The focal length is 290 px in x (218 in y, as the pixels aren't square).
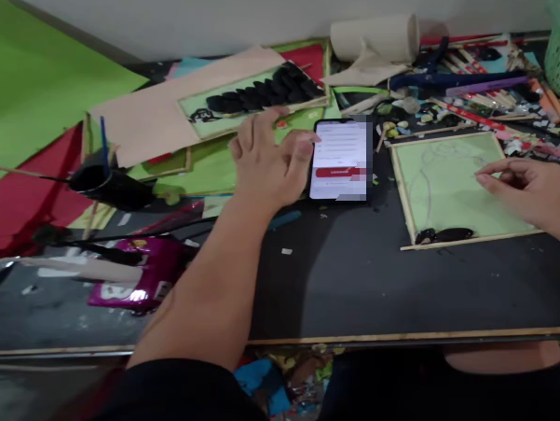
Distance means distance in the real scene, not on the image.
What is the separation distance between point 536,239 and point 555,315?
0.365 ft

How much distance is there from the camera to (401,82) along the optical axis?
0.456 meters

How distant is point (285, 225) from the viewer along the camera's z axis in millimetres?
401

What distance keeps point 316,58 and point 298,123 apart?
17.9 cm

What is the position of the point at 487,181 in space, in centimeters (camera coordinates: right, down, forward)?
(20.7, -4.9, 27.0)

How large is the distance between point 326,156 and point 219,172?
6.10 inches

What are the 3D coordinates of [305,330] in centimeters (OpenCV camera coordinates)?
(2.0, 16.2, 30.4)

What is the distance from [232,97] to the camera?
56.5 cm

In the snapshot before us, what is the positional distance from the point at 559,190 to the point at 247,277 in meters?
0.336

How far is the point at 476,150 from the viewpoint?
350 millimetres

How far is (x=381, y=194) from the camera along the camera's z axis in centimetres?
37.2

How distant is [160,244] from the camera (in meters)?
0.426

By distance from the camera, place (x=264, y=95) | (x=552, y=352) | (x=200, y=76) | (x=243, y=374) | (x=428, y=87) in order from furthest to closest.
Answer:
(x=243, y=374)
(x=200, y=76)
(x=264, y=95)
(x=428, y=87)
(x=552, y=352)

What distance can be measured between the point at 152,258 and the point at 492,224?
38.4 centimetres

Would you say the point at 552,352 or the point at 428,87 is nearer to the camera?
the point at 552,352

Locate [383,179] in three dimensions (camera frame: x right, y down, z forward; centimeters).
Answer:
(12.9, -5.8, 38.6)

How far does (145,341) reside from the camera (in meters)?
0.299

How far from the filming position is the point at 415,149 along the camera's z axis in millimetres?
393

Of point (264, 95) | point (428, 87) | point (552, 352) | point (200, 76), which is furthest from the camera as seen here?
point (200, 76)

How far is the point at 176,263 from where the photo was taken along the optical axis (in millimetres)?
422

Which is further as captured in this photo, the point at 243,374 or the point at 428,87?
the point at 243,374

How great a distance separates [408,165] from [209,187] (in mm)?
268

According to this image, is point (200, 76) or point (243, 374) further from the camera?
point (243, 374)
